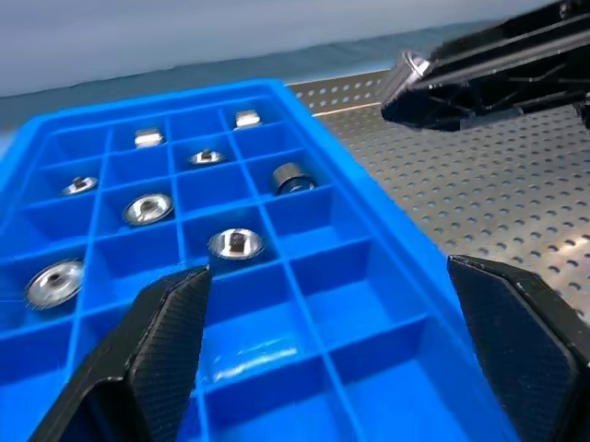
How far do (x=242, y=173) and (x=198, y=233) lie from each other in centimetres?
6.4

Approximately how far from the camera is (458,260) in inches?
3.93

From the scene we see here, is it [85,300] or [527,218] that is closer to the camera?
[85,300]

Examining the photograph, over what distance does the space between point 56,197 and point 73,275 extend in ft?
0.349

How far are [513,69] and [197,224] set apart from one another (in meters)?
0.171

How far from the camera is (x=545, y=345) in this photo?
6.5 centimetres

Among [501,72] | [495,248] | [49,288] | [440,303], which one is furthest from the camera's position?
[495,248]

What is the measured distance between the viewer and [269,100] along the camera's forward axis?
35.6 cm

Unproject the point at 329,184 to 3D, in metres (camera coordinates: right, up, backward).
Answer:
(0.022, 0.025, -0.239)

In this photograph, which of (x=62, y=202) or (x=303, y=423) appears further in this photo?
(x=62, y=202)

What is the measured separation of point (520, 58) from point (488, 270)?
6.4 cm

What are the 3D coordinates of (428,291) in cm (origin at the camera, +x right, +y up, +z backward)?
(5.6, -2.9, -15.3)

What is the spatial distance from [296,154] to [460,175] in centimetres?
15.5

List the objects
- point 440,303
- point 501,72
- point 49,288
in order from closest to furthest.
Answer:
1. point 501,72
2. point 440,303
3. point 49,288

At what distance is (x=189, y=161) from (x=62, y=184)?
94 millimetres

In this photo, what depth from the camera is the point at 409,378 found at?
0.167 m

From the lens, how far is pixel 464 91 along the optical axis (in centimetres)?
11.2

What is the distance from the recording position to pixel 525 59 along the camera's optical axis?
4.02 inches

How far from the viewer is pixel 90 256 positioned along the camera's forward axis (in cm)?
19.3

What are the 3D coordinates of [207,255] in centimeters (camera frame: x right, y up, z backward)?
(-5.2, -1.9, -21.7)

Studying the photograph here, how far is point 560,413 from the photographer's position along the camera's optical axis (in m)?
0.061

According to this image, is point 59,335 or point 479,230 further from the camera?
point 479,230

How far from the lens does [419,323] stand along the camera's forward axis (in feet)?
0.509
